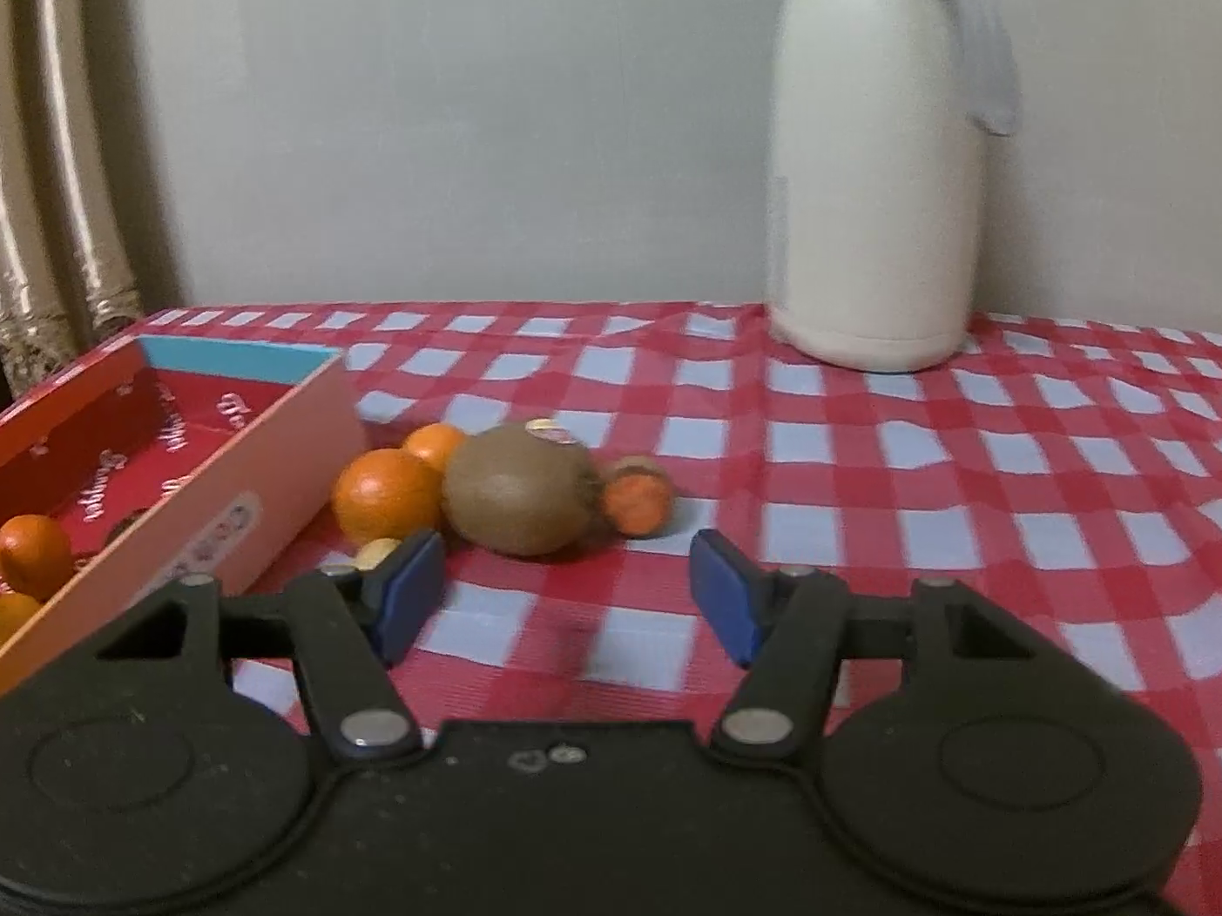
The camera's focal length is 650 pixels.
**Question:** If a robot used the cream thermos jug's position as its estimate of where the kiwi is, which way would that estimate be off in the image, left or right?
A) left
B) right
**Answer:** B

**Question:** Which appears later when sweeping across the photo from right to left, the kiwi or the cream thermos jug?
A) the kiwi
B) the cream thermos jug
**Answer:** A

